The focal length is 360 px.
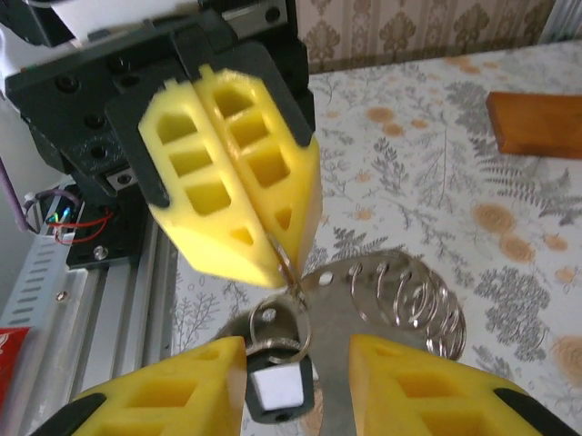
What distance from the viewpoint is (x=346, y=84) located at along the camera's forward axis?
56.1 centimetres

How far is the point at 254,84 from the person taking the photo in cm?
10.6

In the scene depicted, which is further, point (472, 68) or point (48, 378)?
point (472, 68)

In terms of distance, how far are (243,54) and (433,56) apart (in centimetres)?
69.6

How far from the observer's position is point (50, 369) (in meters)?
0.280

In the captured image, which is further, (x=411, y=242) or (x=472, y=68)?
(x=472, y=68)

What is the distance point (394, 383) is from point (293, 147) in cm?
6.5

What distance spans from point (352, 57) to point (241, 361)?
67.9cm

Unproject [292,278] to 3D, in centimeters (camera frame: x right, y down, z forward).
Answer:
(0.0, 1.7, 9.7)

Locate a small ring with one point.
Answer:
(277, 329)

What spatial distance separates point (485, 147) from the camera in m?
0.435

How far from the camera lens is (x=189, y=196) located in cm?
9.6

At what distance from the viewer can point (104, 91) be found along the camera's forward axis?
0.376 ft

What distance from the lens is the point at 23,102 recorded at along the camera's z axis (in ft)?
0.348

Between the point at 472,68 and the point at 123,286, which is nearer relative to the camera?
the point at 123,286

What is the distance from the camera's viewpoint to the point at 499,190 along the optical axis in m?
0.385

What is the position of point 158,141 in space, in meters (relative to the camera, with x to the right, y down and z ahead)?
(-0.038, -0.021, 0.099)

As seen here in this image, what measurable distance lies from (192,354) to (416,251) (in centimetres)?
29.4
